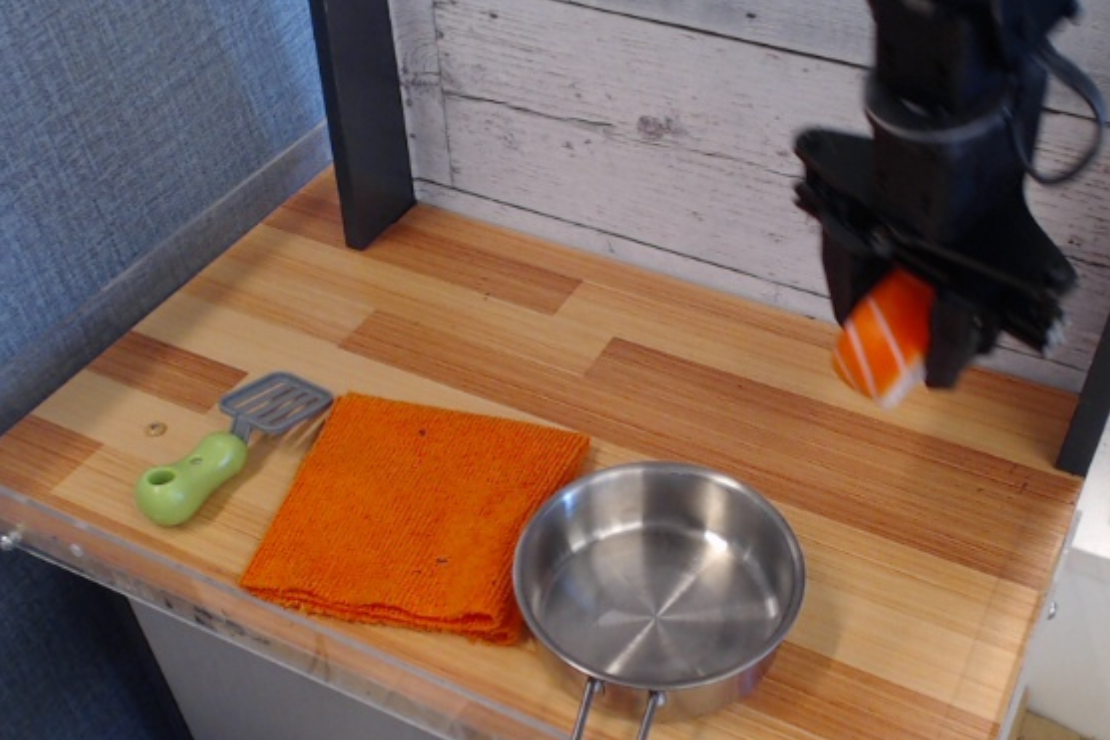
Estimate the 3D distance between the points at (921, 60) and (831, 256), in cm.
9.5
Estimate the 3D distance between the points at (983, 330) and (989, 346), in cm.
3.5
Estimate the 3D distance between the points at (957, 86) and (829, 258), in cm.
9.7
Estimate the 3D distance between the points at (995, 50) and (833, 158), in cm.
8.1
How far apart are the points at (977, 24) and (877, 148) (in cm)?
5.7
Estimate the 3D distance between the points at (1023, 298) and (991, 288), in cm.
1.2
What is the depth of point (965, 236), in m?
0.364
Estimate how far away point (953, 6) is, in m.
0.302
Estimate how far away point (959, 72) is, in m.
0.311
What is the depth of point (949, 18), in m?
0.300
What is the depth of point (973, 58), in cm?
30.9
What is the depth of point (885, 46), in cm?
32.2
